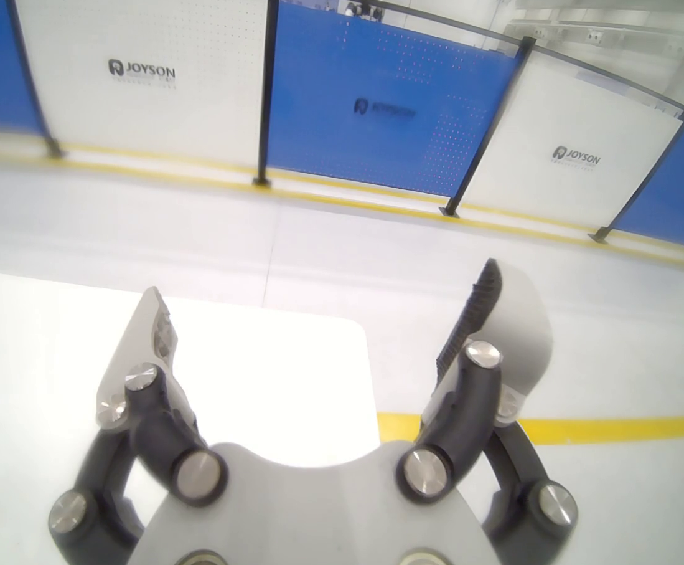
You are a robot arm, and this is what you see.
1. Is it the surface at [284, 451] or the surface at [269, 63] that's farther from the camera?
surface at [269, 63]
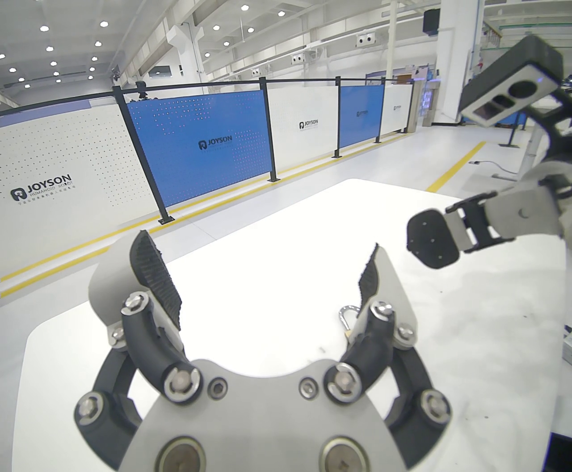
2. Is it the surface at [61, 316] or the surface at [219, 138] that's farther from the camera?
surface at [219, 138]
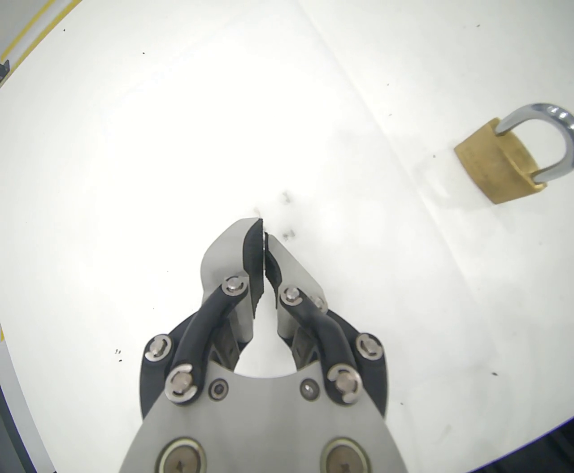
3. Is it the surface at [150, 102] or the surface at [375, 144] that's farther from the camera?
surface at [150, 102]
